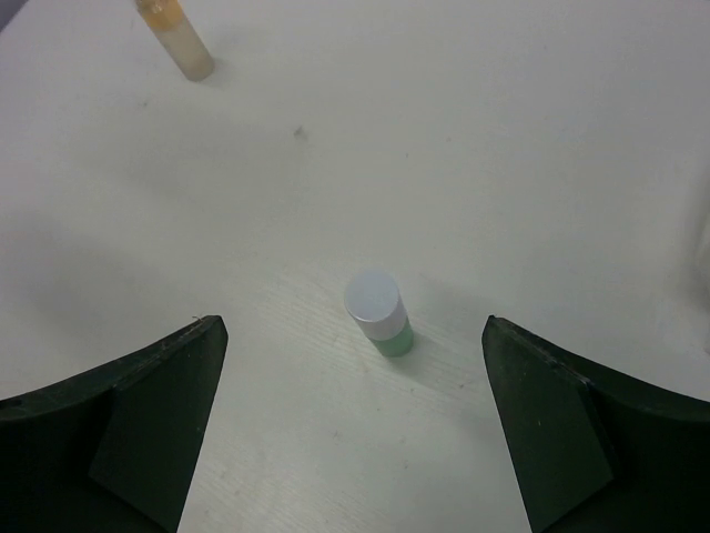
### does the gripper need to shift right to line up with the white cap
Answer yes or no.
Yes.

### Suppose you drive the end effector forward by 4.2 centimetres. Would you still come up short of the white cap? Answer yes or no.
Yes.

